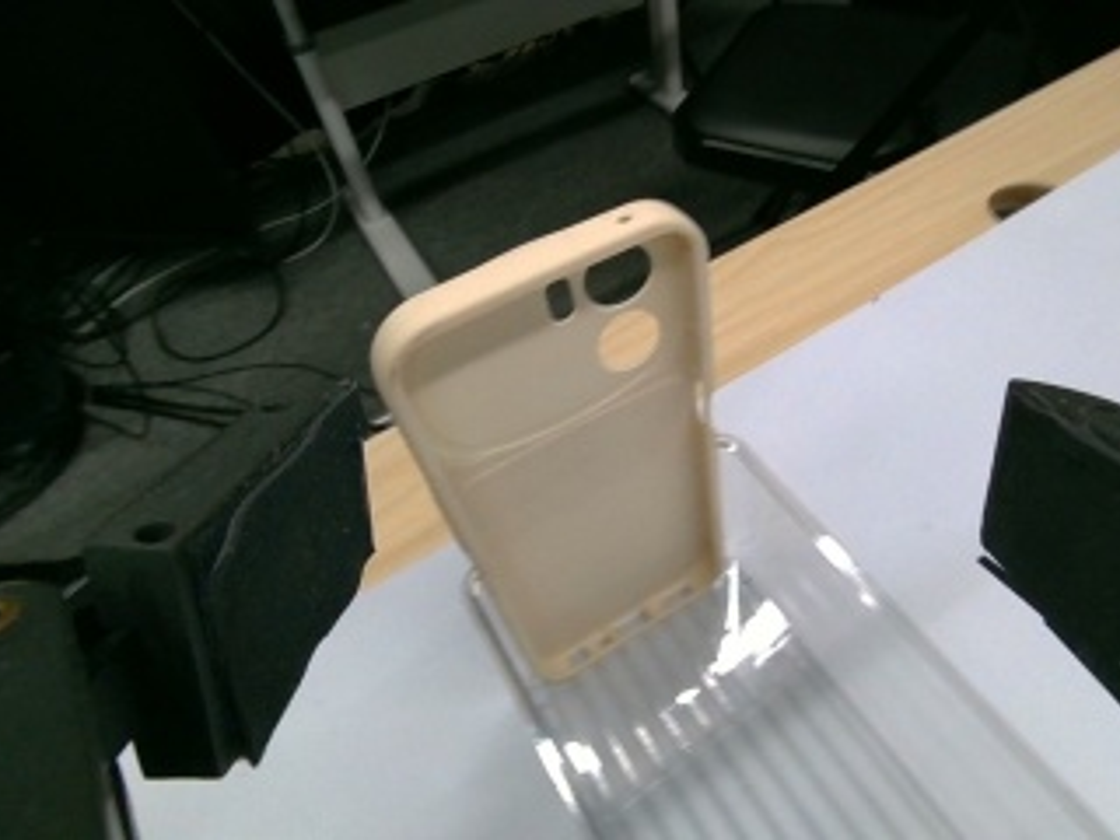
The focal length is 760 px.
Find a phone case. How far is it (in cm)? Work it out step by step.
Location: (565, 474)
Opposite edges: (443, 509), (712, 375)
Size in the image = √((712 − 443)² + (509 − 375)²) = 301 px
True size ≈ 8.0 cm
Distance = focal length × true size ÷ size in the image = 760 × 8.0 ÷ 301 = 20.2 cm
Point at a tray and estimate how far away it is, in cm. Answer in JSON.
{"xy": [799, 719], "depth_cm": 25.9}
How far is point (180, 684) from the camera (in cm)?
6.6
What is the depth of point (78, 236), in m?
1.48
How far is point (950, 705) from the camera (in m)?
0.20
